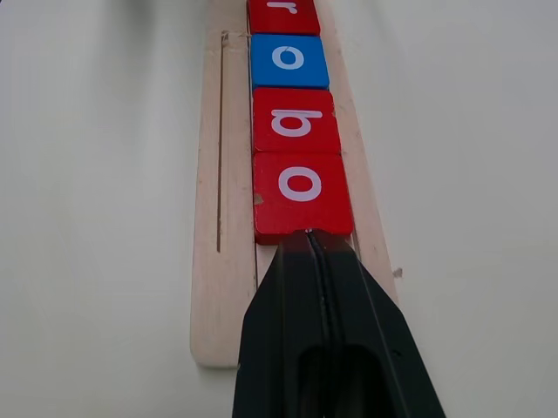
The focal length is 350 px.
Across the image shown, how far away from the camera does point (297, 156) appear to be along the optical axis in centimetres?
12.7

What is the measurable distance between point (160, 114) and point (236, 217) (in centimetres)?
5.8

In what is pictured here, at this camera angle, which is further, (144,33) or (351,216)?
(144,33)

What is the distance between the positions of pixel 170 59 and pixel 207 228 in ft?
0.29

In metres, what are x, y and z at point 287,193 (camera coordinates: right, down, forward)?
(0.004, -0.005, 0.120)

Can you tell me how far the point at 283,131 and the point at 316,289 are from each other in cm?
7.9

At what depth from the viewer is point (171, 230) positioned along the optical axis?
0.12 meters

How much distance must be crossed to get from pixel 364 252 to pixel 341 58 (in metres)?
0.10

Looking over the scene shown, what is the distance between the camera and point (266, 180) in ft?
0.40

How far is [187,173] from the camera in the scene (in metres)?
0.13

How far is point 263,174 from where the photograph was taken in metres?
0.12

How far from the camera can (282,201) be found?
0.12m

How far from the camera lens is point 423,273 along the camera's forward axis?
122mm

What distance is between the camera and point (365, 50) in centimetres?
17.2

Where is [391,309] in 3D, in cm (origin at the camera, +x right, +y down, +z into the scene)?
(2.2, 1.9, 6.5)

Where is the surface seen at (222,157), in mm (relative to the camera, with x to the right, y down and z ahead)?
(-19, -20, 129)

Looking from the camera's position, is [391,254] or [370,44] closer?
[391,254]

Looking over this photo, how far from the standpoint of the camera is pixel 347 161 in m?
0.14

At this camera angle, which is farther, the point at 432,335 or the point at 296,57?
the point at 296,57

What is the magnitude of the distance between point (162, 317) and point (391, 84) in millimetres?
142

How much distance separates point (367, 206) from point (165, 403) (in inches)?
3.62
